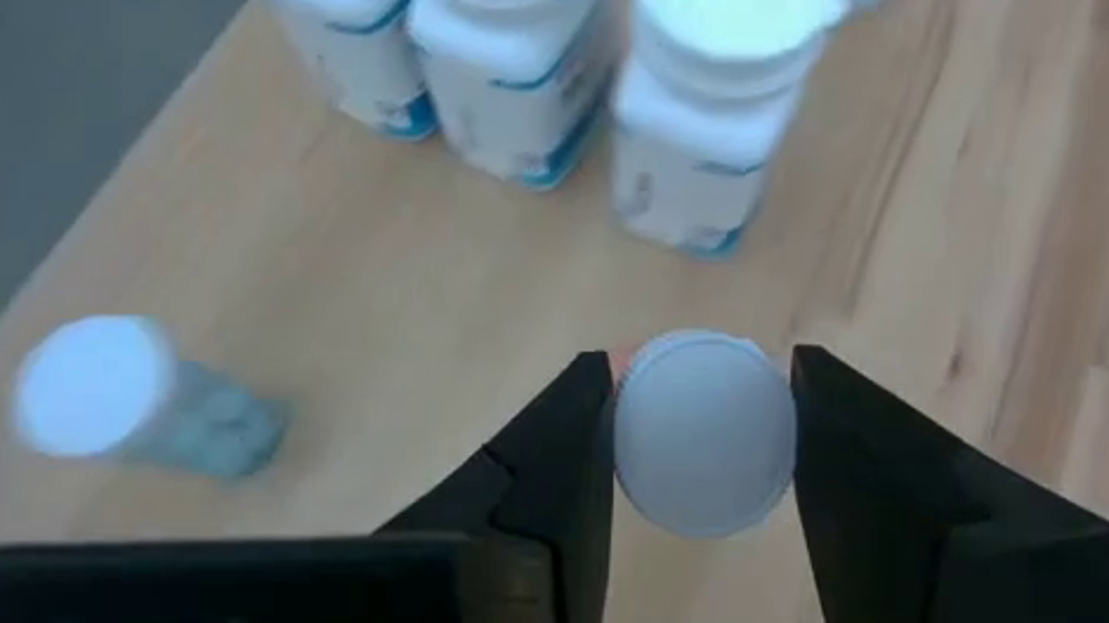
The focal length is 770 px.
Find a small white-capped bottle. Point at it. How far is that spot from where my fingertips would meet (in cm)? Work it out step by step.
Where the fingertips would meet: pixel (691, 390), depth ≈ 11.0 cm
Small white-capped bottle: pixel (701, 423), depth ≈ 9.5 cm
Ahead = object depth − fingertip depth = 9.5 − 11.0 = -1.5 cm
Right of the fingertips ≈ 0.0 cm
Down from the fingertips ≈ 0.2 cm
Distance = √(ahead² + right² + down²) = √((-1.5)² + 0.0² + 0.2²) = 1.5 cm
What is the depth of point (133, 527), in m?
0.182
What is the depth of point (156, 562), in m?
0.035
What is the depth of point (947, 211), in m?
0.379
